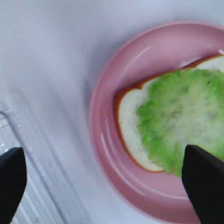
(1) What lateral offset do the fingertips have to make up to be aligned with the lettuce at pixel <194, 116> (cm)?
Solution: 9.2 cm to the right or so.
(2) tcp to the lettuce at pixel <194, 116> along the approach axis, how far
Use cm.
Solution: Roughly 10.8 cm ahead of the tips.
